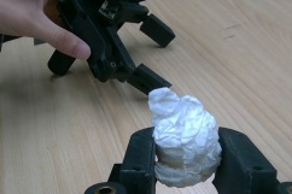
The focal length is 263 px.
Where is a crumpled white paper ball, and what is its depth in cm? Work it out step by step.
Location: (183, 145)
Edge pixels: (154, 139), (218, 133)
Apparent span = √((218 − 154)² + (139 − 133)²) = 64 px
True span ≈ 2.2 cm
Depth = focal length × true span / apparent span = 263 × 2.2 / 64 = 9.0 cm
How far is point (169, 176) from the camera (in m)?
0.091
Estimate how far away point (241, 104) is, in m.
0.259
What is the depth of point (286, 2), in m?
0.379
